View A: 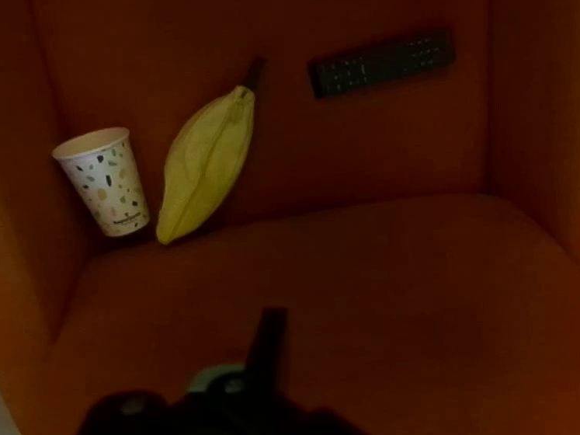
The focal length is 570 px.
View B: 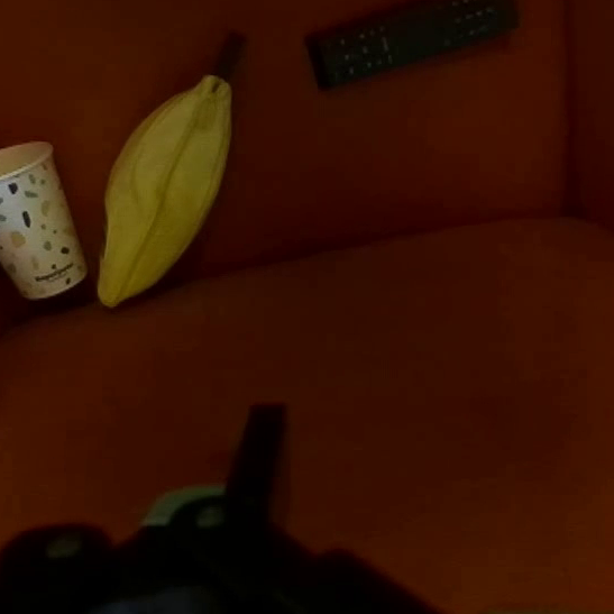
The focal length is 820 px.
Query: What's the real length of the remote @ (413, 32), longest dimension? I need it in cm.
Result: 18.2 cm.
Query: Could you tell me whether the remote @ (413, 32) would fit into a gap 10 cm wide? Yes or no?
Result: yes
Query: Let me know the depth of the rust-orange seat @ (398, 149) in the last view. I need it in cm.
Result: Somewhere near 76.5 cm.
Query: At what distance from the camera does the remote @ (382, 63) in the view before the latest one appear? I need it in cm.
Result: Approximately 71.0 cm.
